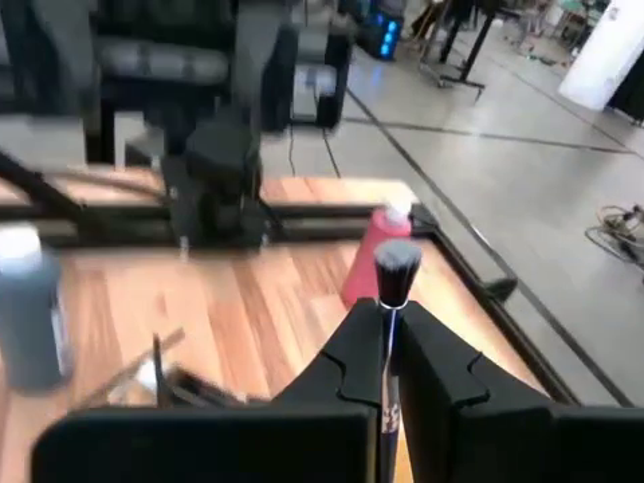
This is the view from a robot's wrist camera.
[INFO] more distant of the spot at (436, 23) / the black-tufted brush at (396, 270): The spot at (436, 23).
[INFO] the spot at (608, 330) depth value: 2205 mm.
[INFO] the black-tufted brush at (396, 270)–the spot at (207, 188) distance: 500 mm.
